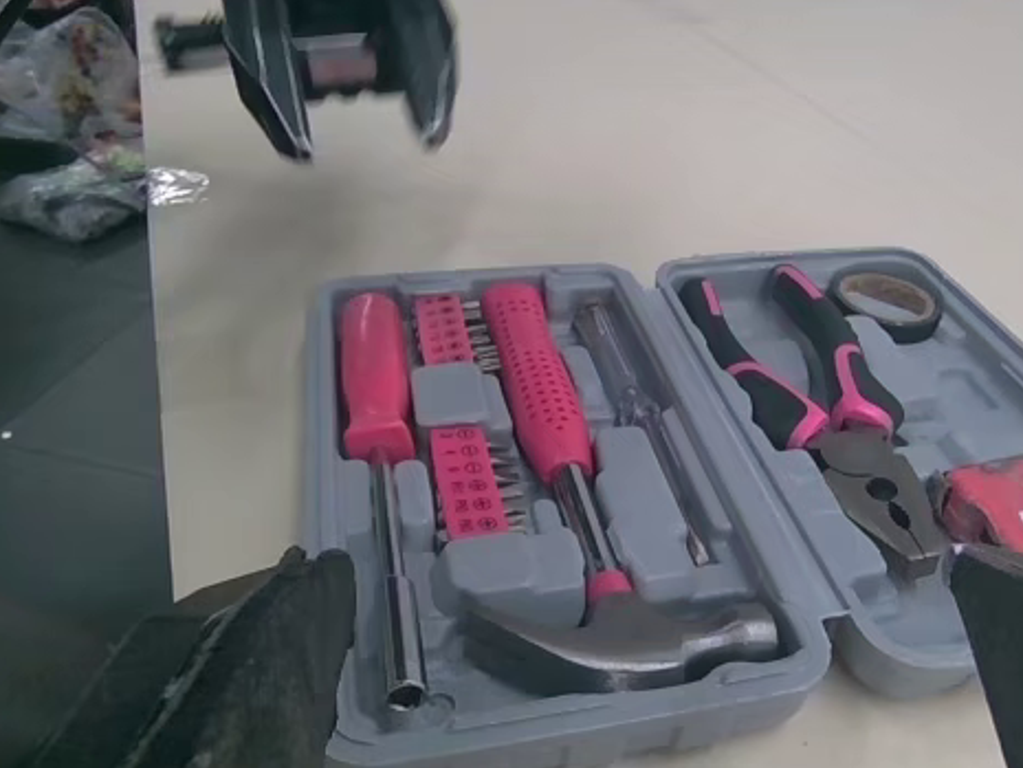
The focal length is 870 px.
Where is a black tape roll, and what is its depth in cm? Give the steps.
Location: (896, 304)
Edge pixels: (840, 275), (936, 329)
Span in the image = sqrt((936 - 840)^2 + (329 - 275)^2) = 110 px
Actual span: about 4.4 cm
Depth = focal length * actual span / span in the image = 870 * 4.4 / 110 = 34.8 cm
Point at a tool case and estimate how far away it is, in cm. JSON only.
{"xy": [984, 395], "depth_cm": 29.3}
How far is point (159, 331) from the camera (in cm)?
31.0
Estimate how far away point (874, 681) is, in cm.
20.8
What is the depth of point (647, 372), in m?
0.285
